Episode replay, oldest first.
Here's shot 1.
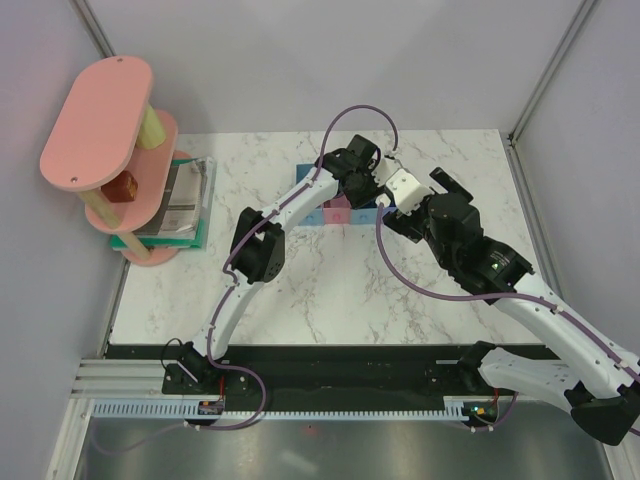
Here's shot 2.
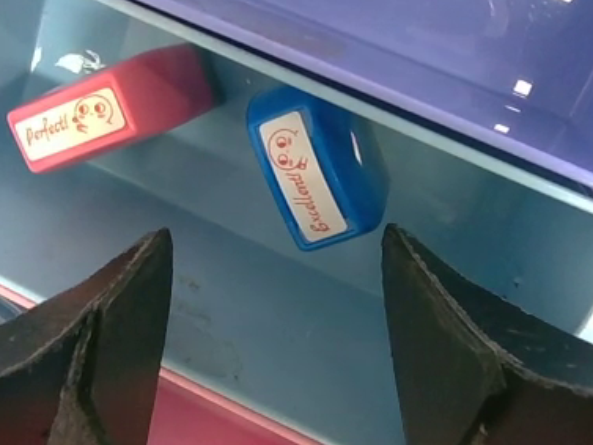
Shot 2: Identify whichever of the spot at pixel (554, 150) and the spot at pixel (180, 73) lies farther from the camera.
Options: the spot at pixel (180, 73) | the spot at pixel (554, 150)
the spot at pixel (180, 73)
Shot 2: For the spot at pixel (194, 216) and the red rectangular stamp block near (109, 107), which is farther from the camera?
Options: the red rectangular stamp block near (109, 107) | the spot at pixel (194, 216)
the spot at pixel (194, 216)
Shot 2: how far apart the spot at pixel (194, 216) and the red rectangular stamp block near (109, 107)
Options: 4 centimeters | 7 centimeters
7 centimeters
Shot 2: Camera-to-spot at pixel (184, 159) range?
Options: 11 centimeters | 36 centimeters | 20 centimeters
20 centimeters
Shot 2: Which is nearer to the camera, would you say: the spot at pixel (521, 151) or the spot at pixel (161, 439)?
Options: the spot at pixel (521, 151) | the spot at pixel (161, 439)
the spot at pixel (521, 151)
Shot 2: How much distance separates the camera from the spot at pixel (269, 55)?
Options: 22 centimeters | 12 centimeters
12 centimeters
